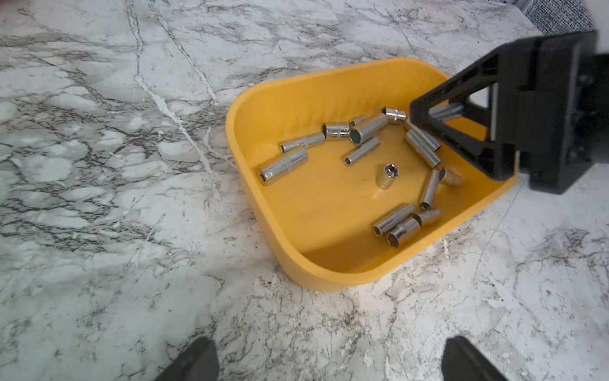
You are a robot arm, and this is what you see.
**Question:** Estimate, in the real 3D scene, the distance from the spot at (174, 120) to the spot at (77, 17).
**Answer:** 151 millimetres

**Question:** What's the depth to the spot at (4, 285)?
**Answer:** 187 millimetres

**Question:** The spot at (152, 294) — depth?
**Answer:** 199 millimetres

**Question:** please estimate depth for the spot at (77, 17)
**Answer:** 301 millimetres

**Question:** Out of the spot at (400, 372) and the spot at (130, 136), which is closer in?
**Answer:** The spot at (400, 372)

**Question:** What depth would a depth sensor at the camera report for the spot at (174, 120)?
**Answer:** 269 millimetres

**Question:** Estimate depth: the spot at (160, 10).
**Answer:** 333 millimetres

**Question:** Give me the direct distance from the spot at (160, 10) to the spot at (130, 136).
**Answer:** 166 millimetres

